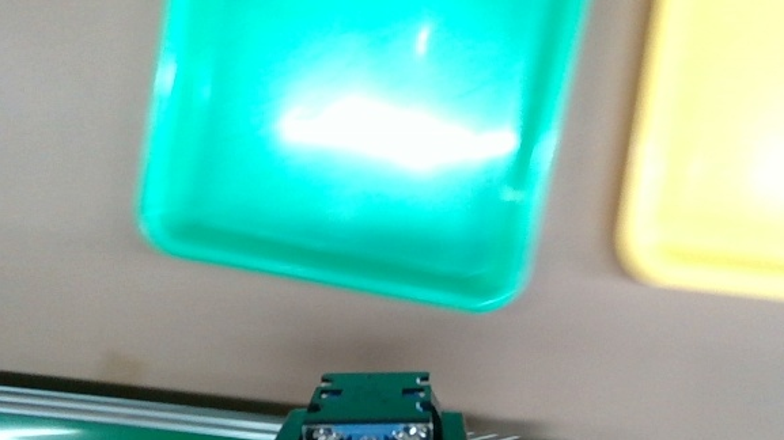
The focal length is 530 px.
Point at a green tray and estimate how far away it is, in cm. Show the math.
Position in the image: (360, 86)
Edges: (159, 59), (560, 120)
Span in pixels = √((560 - 159)² + (120 - 59)²) = 406 px
Physical span ≈ 25.3 cm
Depth = focal length × physical span / span in pixels = 530 × 25.3 / 406 = 33.0 cm
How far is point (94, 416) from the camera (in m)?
0.305
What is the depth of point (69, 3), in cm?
33.5
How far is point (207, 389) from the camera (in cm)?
37.2
